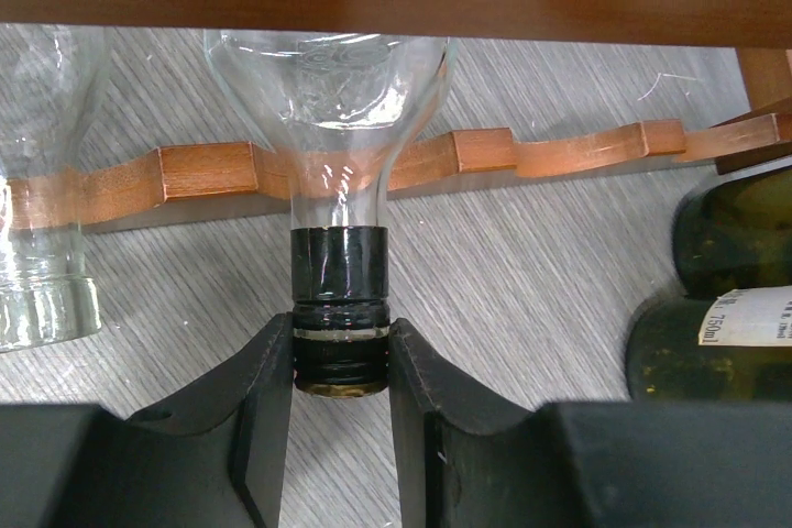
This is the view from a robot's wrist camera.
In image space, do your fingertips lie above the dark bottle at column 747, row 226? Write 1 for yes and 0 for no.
0
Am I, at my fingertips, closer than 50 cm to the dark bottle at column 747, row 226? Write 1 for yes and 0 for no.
1
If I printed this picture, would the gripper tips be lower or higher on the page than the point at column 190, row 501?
higher
